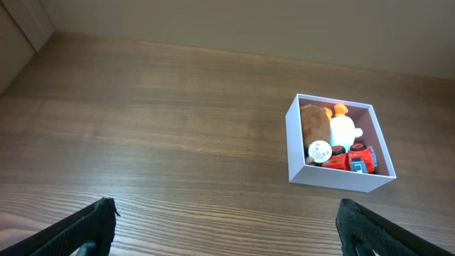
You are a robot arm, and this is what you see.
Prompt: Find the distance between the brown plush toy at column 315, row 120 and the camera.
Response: 51.4 centimeters

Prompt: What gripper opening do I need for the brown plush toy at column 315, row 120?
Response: 5.8 centimeters

